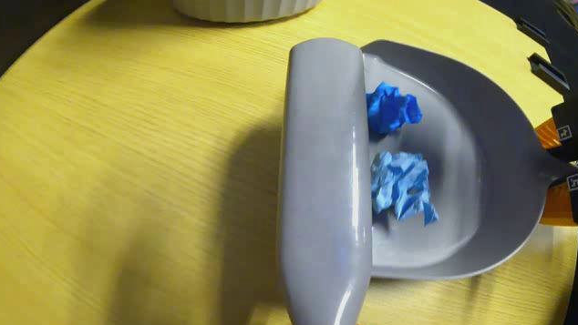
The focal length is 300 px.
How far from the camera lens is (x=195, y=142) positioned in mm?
199

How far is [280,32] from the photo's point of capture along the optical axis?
0.251 metres

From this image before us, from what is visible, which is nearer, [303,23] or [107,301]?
[107,301]

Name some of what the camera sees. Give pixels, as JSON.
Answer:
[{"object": "dustpan", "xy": [472, 169]}, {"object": "small grey broom", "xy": [325, 178]}]

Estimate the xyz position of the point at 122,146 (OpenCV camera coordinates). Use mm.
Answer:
(-127, -18, 197)

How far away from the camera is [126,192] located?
182 millimetres

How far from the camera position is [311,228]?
9.1 cm

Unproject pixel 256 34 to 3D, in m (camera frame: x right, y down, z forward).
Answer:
(-0.033, -0.137, 0.248)

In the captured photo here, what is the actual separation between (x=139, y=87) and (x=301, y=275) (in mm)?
221

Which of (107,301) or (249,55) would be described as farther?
(249,55)

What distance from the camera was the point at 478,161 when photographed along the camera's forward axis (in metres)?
0.199

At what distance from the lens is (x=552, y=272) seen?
0.570 feet

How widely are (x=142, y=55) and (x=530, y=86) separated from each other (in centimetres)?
44.6

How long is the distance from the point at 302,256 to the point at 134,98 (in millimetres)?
208

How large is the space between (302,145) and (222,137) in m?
0.112

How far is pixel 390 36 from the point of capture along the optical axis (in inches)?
10.45

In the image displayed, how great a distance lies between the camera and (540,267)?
176mm
